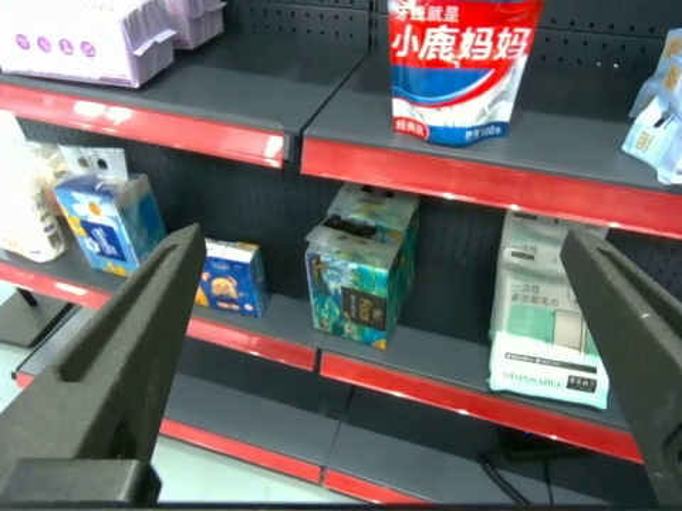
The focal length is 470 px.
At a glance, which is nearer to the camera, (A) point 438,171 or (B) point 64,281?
(A) point 438,171

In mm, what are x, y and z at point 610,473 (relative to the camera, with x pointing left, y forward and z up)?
(-556, 933, -451)

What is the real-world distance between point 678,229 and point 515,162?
0.17m

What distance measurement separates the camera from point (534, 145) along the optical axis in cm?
49.0

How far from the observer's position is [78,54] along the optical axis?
0.56m

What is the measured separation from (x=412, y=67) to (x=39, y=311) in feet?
4.11

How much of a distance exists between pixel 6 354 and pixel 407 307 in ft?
3.50

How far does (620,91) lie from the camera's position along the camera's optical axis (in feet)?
1.93

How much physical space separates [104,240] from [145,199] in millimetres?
99

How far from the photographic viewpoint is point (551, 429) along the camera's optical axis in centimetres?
67.7

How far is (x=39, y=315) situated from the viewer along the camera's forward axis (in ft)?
4.15

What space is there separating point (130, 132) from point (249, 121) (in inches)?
6.34

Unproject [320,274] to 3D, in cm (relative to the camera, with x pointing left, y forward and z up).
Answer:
(3.1, 69.1, -2.9)

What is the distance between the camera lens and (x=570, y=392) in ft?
2.21

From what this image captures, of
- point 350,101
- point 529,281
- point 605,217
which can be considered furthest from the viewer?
point 529,281

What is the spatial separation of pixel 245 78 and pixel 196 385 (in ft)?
2.34

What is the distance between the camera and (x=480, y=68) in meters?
0.46

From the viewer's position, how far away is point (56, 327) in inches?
47.83

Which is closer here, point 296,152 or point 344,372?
point 296,152

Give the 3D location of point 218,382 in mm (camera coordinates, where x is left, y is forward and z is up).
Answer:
(281, 1061, -292)

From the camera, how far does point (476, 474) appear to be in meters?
0.94

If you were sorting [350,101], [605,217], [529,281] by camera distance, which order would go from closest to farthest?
[605,217], [350,101], [529,281]

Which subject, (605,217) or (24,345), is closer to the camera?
(605,217)
